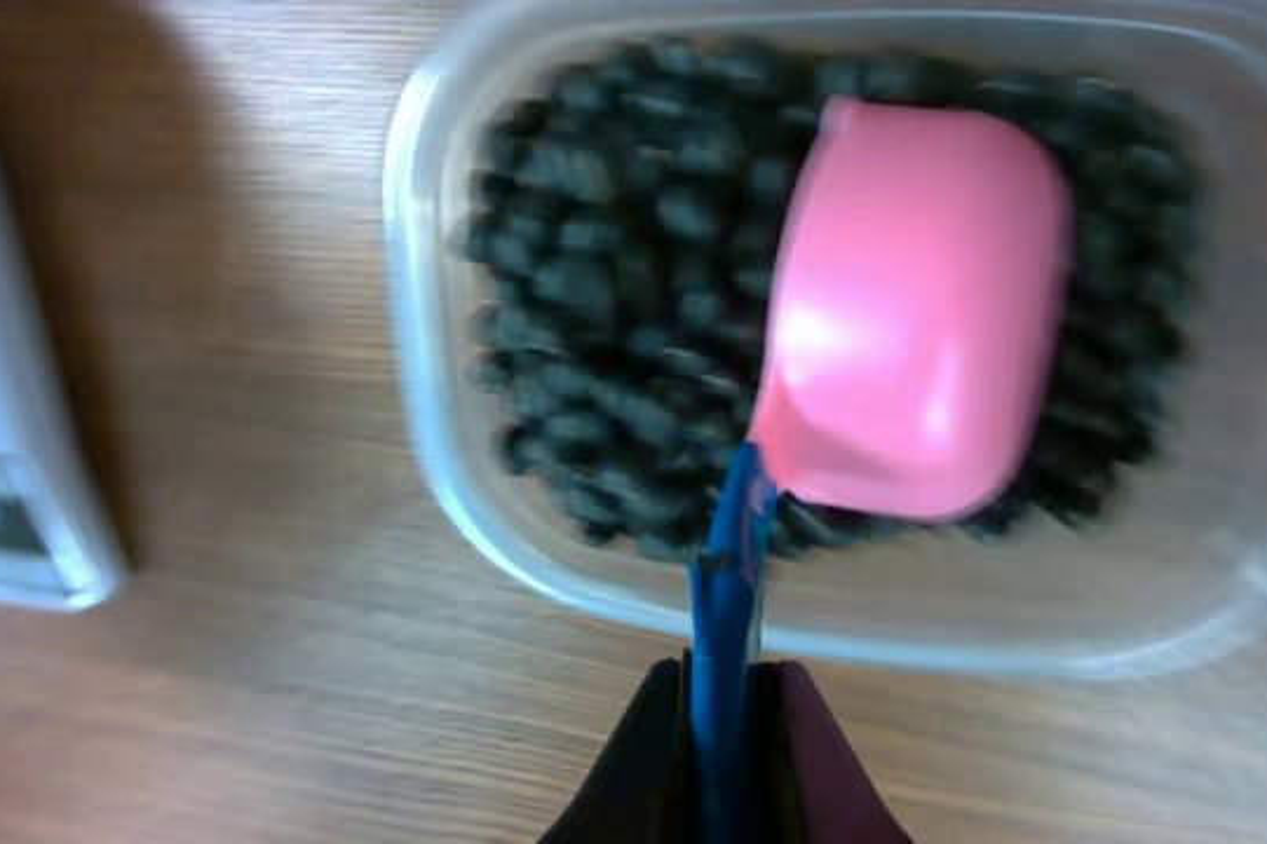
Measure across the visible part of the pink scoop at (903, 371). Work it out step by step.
Actual span: about 7.0 cm
Opposite edges: (879, 511), (949, 112)
Span in the image = sqrt((949 - 879)^2 + (511 - 112)^2) = 405 px
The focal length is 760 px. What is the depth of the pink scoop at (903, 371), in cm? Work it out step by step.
Depth = focal length * actual span / span in the image = 760 * 7.0 / 405 = 13.1 cm
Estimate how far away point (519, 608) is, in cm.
24.7
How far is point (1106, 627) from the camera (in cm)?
21.1
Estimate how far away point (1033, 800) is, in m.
0.234
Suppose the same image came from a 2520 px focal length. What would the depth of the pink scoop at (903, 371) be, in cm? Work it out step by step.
Depth = focal length * actual span / span in the image = 2520 * 7.0 / 405 = 43.6 cm
